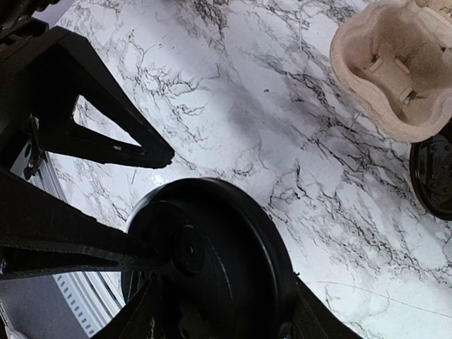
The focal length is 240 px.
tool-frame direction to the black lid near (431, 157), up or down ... up
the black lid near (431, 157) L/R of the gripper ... right
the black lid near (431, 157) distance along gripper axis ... 8.3 centimeters
